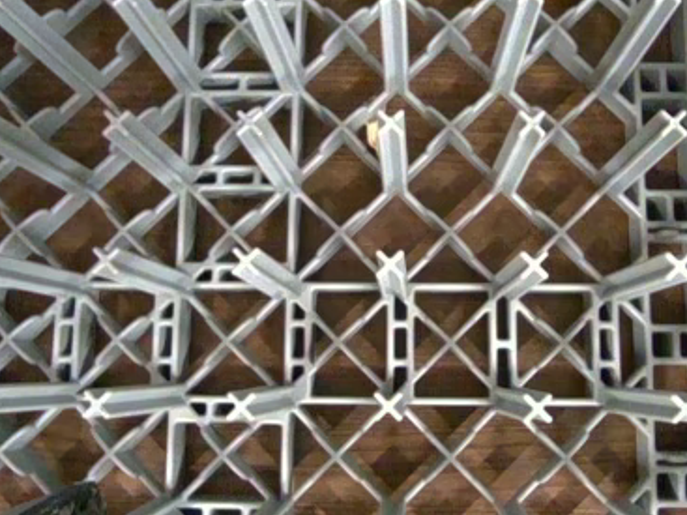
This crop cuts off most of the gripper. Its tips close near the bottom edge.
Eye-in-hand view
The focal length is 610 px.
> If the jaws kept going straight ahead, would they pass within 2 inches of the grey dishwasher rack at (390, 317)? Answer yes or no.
No
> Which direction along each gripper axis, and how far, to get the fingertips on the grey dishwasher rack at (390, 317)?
0.3 inches to the left / 2.7 inches down / 7.6 inches forward
